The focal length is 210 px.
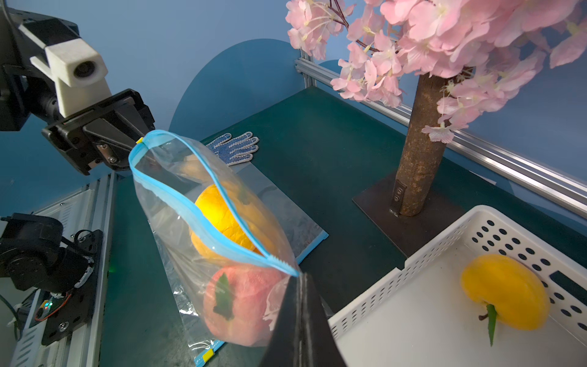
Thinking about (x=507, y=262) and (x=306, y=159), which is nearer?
(x=507, y=262)

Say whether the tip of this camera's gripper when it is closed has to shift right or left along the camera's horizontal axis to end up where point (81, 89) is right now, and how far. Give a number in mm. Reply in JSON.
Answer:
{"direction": "left", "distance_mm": 220}

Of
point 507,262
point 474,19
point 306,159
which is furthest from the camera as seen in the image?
point 306,159

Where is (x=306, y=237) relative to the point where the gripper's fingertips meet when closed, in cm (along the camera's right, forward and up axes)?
(2.5, 30.5, -6.5)

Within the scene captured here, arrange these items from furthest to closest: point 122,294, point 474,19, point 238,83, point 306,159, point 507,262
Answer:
1. point 238,83
2. point 306,159
3. point 122,294
4. point 507,262
5. point 474,19

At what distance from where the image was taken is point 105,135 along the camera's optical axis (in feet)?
0.718

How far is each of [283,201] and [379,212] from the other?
0.664 feet

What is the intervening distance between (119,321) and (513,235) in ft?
2.038

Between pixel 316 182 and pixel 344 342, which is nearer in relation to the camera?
pixel 344 342

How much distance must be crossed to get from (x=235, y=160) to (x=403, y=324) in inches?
19.74

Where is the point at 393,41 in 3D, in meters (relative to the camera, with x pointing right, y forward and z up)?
(0.103, 0.213, 0.127)

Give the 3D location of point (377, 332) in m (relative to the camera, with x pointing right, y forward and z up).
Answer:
(0.117, 0.285, -0.206)

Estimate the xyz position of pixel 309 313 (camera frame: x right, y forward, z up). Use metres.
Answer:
(0.006, 0.070, -0.045)

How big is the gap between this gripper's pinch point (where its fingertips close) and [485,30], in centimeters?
20.0

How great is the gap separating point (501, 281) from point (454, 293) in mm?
64

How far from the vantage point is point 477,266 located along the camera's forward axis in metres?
0.280

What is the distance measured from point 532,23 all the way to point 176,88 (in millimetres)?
716

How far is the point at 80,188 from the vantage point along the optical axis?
24.88 inches

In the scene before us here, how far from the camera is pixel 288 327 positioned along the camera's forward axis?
65 mm

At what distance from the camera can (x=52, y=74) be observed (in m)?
0.194

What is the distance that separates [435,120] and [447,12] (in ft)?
0.400

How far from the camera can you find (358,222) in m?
0.401

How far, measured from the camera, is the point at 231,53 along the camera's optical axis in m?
0.646

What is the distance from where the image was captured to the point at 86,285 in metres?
0.398

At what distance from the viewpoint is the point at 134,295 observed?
1.259ft

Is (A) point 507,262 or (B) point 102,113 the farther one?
(A) point 507,262

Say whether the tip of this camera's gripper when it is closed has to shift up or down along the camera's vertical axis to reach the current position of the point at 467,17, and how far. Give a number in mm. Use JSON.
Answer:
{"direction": "up", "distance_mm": 159}
